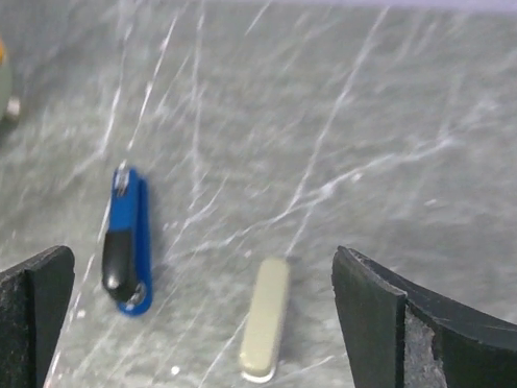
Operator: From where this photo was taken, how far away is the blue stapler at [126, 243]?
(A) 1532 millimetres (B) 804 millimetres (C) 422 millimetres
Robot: (C)
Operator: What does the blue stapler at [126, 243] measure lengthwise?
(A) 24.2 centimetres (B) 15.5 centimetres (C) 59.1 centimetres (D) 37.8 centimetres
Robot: (B)
